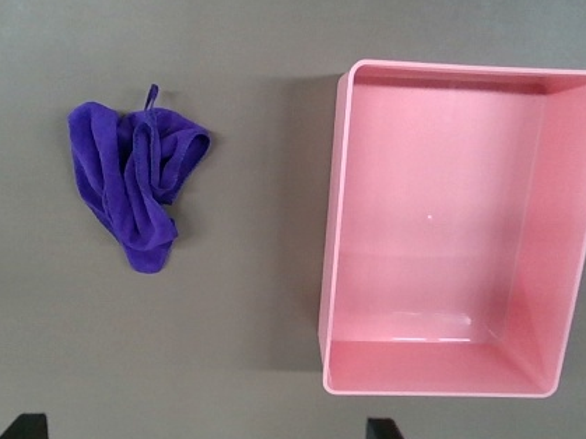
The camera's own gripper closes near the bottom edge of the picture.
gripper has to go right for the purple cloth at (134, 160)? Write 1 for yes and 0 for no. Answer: 0
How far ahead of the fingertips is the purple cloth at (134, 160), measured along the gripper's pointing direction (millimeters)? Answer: Roughly 382 millimeters.
